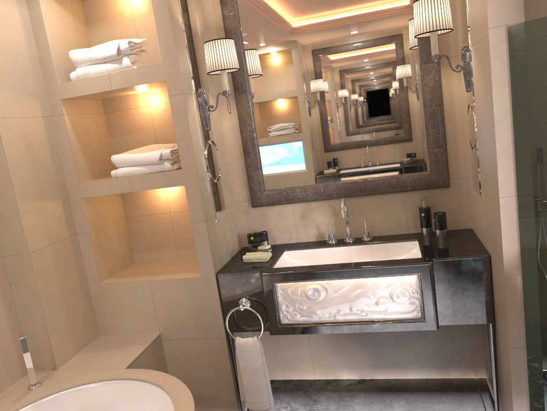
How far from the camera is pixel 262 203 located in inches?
111

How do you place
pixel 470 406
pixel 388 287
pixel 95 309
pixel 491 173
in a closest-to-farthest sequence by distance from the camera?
pixel 491 173 → pixel 388 287 → pixel 470 406 → pixel 95 309

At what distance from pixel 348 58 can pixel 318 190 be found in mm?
743

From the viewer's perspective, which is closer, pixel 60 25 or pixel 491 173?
pixel 491 173

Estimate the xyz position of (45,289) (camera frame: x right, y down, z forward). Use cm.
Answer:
(-112, 41, 233)

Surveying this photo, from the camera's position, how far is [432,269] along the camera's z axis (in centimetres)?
216

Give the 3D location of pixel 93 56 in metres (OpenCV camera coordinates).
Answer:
(-0.91, -0.75, 2.40)

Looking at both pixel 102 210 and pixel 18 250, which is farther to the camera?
pixel 102 210

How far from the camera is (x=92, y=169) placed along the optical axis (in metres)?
2.67

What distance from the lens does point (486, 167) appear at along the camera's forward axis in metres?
2.03

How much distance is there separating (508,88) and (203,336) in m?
1.87

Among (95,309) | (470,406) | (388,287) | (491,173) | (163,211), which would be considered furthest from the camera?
(163,211)

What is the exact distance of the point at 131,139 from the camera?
2829 millimetres

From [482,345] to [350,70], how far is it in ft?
5.54

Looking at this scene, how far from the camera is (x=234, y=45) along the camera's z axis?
8.08 feet

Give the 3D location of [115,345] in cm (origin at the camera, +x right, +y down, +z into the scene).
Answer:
(-84, 75, 253)

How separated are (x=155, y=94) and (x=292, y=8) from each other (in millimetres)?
911

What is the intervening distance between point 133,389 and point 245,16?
6.59 feet

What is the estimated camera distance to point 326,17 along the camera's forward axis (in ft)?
8.34

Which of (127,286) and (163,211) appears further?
(163,211)

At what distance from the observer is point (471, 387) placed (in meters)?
2.60

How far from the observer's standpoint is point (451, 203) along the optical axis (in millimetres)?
2603

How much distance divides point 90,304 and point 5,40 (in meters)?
1.41
